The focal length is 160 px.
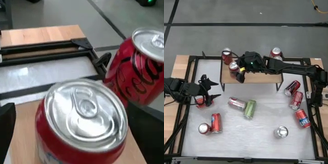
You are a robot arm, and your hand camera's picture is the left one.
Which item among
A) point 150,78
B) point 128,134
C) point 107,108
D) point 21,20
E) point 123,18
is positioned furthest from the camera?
point 123,18

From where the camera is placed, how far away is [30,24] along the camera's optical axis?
6.546 feet

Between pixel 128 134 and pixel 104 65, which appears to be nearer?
pixel 128 134

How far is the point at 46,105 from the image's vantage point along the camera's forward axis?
103 mm

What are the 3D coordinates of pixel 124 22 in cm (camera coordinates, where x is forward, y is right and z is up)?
(245.7, 59.0, 84.3)

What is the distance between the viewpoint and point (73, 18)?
2281 mm

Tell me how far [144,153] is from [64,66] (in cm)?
43.0

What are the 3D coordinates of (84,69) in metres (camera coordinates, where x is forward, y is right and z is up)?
(0.518, 0.006, 0.040)

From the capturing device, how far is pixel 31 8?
2244 millimetres

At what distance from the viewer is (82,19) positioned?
231.5 centimetres

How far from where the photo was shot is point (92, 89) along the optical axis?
0.388ft

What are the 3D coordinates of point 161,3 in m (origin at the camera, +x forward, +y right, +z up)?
(3.102, 1.347, 1.364)

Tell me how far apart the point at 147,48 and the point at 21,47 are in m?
0.414

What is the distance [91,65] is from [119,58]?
351 millimetres

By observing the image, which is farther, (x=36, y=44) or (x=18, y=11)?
(x=18, y=11)

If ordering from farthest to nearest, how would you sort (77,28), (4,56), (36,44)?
(77,28), (36,44), (4,56)

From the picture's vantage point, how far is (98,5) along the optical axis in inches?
104.77

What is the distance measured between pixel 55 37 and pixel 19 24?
1.631 m

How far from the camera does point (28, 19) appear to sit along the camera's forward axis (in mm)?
2055

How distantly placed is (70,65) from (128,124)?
1.384 ft

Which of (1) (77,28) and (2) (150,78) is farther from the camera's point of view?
(1) (77,28)

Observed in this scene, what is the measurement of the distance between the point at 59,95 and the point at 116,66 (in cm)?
10.3

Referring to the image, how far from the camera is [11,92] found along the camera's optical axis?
20.2 cm
